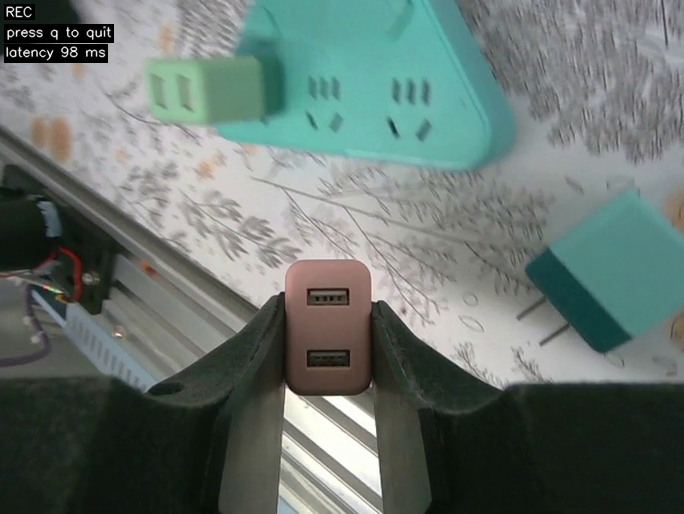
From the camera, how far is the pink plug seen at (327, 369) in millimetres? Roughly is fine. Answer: About 126 mm.
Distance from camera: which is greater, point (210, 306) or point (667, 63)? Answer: Point (210, 306).
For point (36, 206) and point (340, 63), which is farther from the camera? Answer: Point (36, 206).
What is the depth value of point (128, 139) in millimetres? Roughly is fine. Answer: About 334 mm.
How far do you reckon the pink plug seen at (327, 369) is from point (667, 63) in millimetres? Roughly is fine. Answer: About 158 mm.
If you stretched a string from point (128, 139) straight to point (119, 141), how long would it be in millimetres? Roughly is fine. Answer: About 13 mm.
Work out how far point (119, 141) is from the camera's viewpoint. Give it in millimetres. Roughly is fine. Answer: About 341 mm.
